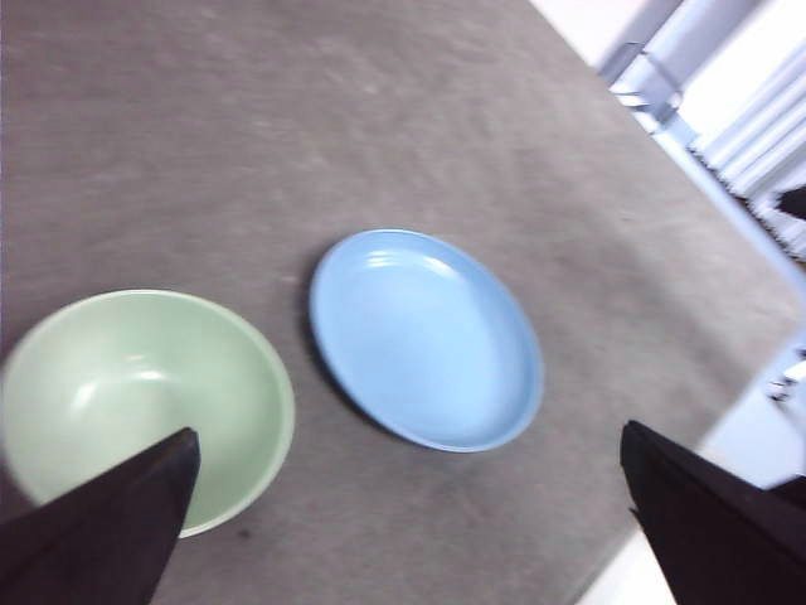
Question: Which horizontal direction in the frame leads the green bowl near (124, 368) to the blue plate near (423, 337)?
Answer: right

Question: Does the blue plate near (423, 337) come in wider than 460 mm? Write 1 for yes and 0 for no.
Answer: 0

